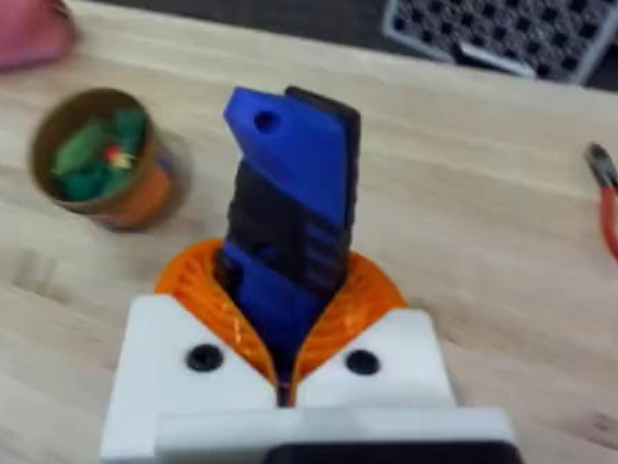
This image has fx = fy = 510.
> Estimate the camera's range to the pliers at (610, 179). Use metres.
0.54 metres.
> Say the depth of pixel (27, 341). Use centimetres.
54 centimetres.
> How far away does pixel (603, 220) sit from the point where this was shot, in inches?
The camera is 21 inches from pixel (603, 220).
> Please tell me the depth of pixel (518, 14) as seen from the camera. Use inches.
Approximately 59 inches.
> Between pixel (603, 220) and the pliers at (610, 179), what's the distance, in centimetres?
Roughly 5 centimetres.
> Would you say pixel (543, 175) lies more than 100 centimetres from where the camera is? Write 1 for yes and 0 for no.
0
